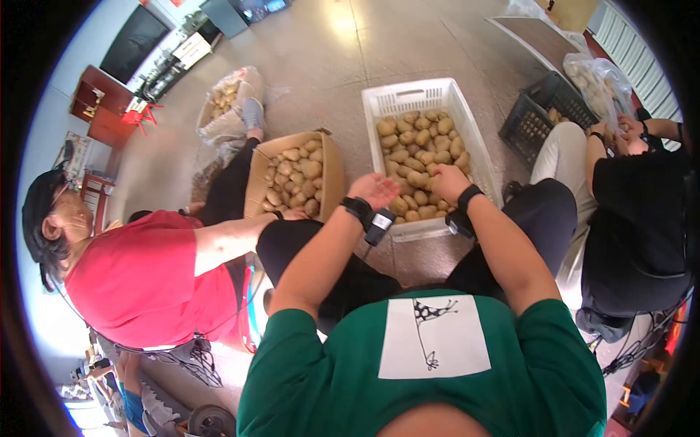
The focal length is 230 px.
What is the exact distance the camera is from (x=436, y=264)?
0.734 m

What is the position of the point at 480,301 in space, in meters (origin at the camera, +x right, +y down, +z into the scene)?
(0.170, 0.102, 0.266)

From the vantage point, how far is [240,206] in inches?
28.51

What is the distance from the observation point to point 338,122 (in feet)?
3.109

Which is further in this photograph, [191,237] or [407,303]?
[191,237]

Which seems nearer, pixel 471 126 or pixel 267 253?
pixel 267 253

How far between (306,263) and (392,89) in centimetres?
60.3

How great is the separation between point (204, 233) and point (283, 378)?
36.7 cm

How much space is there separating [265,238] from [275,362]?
292mm

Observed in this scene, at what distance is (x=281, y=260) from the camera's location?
457mm

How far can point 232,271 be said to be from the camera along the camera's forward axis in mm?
556

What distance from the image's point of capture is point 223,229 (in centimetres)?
45.0

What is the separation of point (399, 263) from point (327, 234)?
45.0cm

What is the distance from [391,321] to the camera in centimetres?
27.4

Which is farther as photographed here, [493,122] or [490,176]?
[493,122]

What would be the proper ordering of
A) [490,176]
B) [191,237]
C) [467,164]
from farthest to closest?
[467,164] → [490,176] → [191,237]

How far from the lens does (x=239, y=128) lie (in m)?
1.013

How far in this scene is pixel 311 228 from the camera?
48.2 centimetres

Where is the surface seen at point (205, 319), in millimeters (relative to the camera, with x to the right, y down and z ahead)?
(-388, 235, 442)

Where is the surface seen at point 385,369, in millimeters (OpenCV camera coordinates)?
(31, 157, 211)

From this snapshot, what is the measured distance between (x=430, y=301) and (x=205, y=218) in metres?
0.764

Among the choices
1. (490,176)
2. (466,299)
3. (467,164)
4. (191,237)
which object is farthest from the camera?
(467,164)

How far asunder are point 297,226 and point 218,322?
13.97 inches
